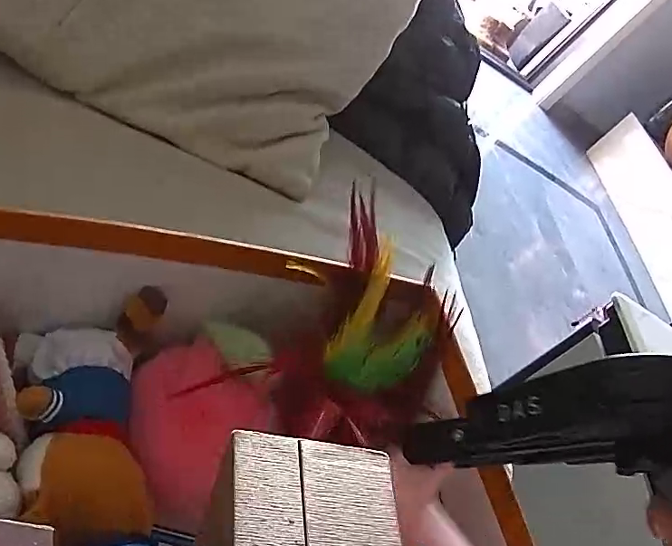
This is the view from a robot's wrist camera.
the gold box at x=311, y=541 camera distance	12 centimetres
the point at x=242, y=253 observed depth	28 centimetres
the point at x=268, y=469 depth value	13 centimetres
